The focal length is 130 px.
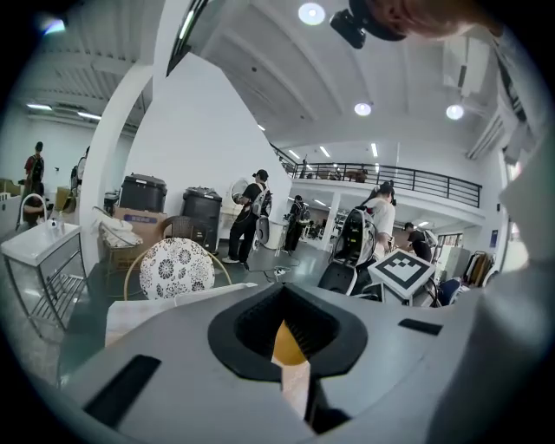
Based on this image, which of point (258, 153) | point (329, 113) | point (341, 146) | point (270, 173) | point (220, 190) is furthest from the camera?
point (341, 146)

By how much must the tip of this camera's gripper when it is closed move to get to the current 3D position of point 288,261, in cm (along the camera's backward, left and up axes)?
(-261.9, -18.3, -81.3)

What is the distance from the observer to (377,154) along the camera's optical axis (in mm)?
4715

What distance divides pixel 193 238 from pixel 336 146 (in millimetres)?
6509

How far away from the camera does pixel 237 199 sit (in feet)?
8.483

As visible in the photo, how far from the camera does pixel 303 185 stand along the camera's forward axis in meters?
5.708

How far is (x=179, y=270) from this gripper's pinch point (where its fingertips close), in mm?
739

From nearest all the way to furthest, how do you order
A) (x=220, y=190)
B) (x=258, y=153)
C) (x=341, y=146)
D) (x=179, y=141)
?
(x=179, y=141) → (x=220, y=190) → (x=258, y=153) → (x=341, y=146)

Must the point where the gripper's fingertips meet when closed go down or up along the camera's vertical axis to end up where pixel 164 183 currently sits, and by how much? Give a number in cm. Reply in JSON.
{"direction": "up", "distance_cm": 53.7}

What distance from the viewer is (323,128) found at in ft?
15.882

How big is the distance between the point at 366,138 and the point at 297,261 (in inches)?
219.39

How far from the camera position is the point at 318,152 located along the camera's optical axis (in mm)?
5984

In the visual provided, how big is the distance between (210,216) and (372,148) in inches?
257.75

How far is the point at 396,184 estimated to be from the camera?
385.0 centimetres

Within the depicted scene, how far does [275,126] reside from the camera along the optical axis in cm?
558.3

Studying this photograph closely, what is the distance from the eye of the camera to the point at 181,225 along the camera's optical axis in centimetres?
135.8

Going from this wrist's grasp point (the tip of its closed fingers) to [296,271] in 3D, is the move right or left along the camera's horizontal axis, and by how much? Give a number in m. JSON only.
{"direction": "right", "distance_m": 0.296}

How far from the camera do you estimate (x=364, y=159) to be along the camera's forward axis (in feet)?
17.397

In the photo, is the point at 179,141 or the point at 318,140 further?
the point at 318,140

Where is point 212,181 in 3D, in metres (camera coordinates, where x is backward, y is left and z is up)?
(-2.167, 1.216, 0.712)

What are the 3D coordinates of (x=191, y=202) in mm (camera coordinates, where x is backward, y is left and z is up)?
(-1552, 1175, 248)

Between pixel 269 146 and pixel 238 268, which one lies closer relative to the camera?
pixel 238 268

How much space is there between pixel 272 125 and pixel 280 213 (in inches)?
189.26

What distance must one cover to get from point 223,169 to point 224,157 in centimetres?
23.5

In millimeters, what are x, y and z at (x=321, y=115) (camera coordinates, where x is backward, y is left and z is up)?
(-4373, -1706, 4301)

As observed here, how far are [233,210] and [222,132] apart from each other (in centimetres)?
152.9

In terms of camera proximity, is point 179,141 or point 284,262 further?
point 284,262
